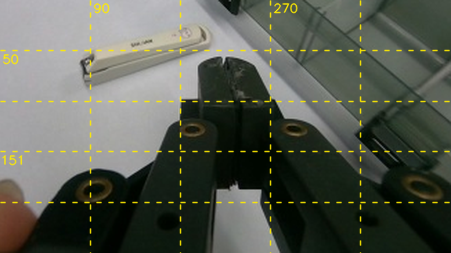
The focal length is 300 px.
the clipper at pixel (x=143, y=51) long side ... 71 millimetres.
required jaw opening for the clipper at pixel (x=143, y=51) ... 16 millimetres.
